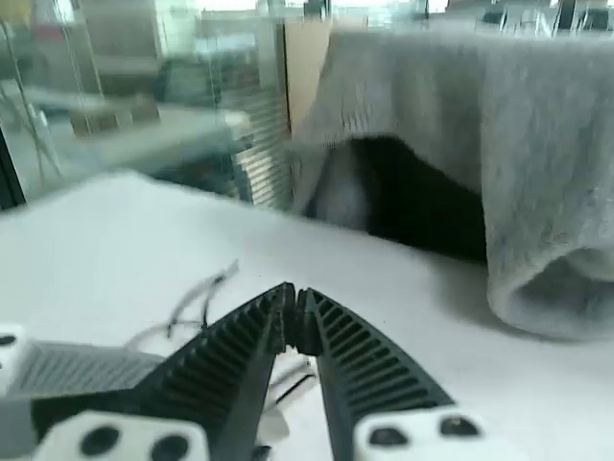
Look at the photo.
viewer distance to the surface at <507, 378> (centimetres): 31.9
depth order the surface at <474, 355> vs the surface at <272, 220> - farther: surface at <272, 220>
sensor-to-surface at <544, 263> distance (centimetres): 30.2
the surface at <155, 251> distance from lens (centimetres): 52.7
